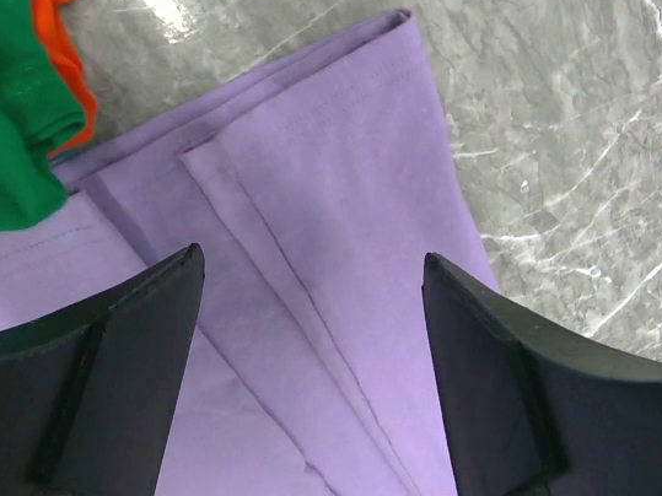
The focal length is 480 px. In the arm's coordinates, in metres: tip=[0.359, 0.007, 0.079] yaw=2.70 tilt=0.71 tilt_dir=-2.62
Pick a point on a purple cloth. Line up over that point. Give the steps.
Purple cloth: pixel (306, 173)
Where the gripper would land: (251, 203)
Error right in the picture ~ 0.024 m
Error up in the picture ~ 0.011 m
Picture right, in the arm's axes = (cos(yaw), sin(yaw)) = (cos(2.70), sin(2.70)) = (-0.904, 0.427)
Picture up, in the arm's axes = (-sin(yaw), cos(yaw)) = (-0.427, -0.904)
Move = error right * picture right + error up * picture up = 0.024 * (-0.904, 0.427) + 0.011 * (-0.427, -0.904) = (-0.026, 0.000) m
Goal = tip + move = (0.359, 0.007) + (-0.026, 0.000) = (0.333, 0.007) m
Distance to move = sqrt((-0.026)**2 + 0.000**2) = 0.026 m
Lined up before the move (within 0.02 m)? 0.026 >= 0.02, so no
